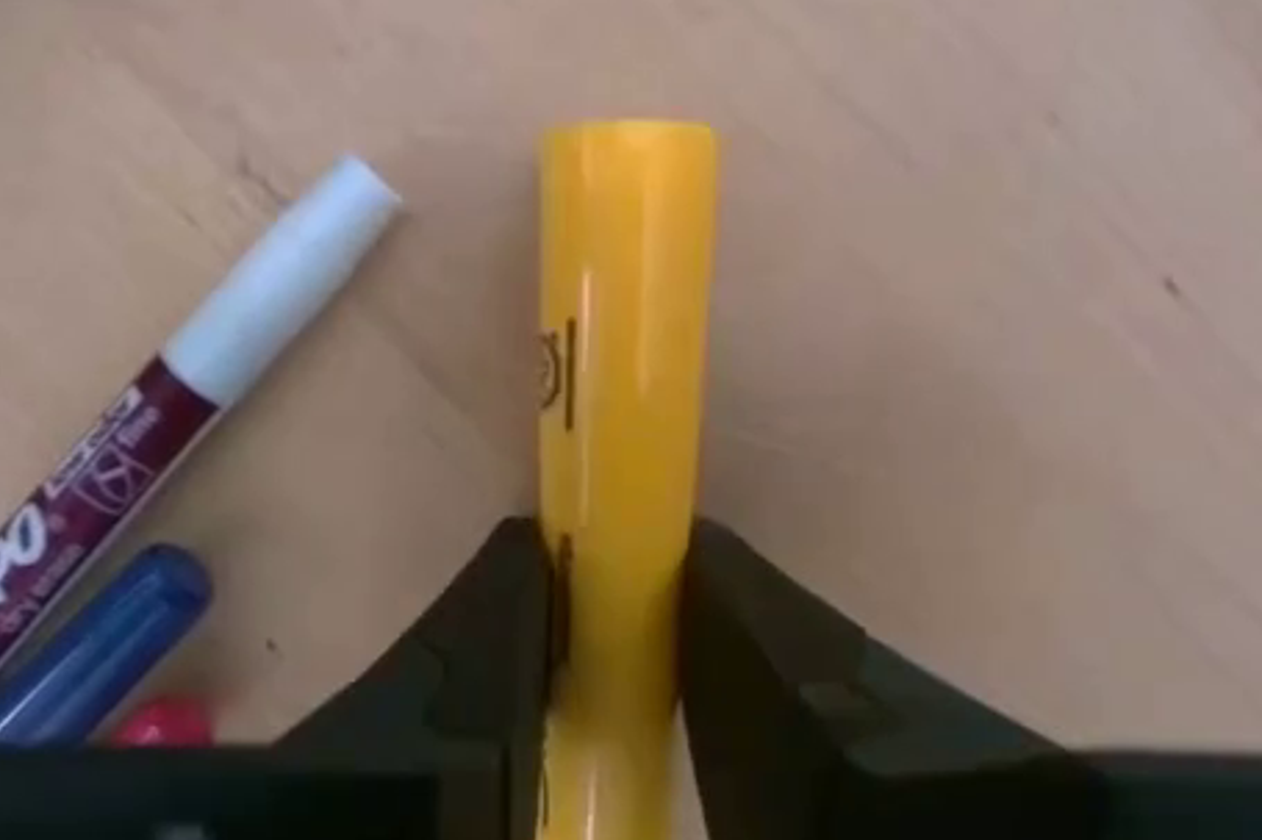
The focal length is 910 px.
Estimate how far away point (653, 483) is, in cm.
9.1
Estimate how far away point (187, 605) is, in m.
0.11
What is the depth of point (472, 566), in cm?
8.8
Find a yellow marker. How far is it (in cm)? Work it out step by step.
Pixel: (628, 192)
Endpoints: (540, 523), (687, 524)
Apparent size = sqrt((687 - 540)^2 + (524 - 523)^2) = 147 px
Physical size ≈ 1.5 cm
Depth = focal length * physical size / apparent size = 910 * 1.5 / 147 = 9.3 cm
